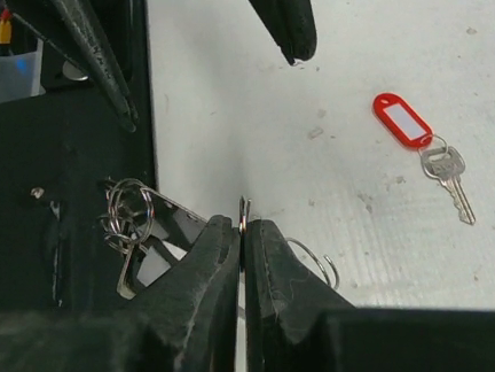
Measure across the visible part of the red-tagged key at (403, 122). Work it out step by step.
True size ~ 4.9 cm
Opposite edges: (377, 95), (426, 146)
Size in the image = sqrt((426 - 377)**2 + (146 - 95)**2) = 71 px
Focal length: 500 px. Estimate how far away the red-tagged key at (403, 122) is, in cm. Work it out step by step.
Distance from the camera = focal length * true size / size in the image = 500 * 4.9 / 71 = 34.5 cm
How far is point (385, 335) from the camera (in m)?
0.033
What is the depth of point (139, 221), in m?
0.309
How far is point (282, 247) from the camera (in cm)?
11.5
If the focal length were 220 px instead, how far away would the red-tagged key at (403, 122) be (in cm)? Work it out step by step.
Distance from the camera = focal length * true size / size in the image = 220 * 4.9 / 71 = 15.2 cm
